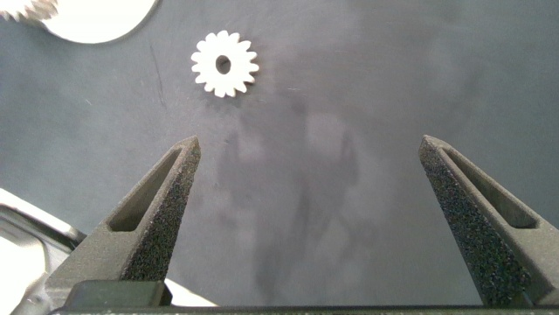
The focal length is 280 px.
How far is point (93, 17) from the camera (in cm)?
23.7
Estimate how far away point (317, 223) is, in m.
0.28
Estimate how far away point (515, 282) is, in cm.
7.1
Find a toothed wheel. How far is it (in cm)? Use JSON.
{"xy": [224, 66], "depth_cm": 24.9}
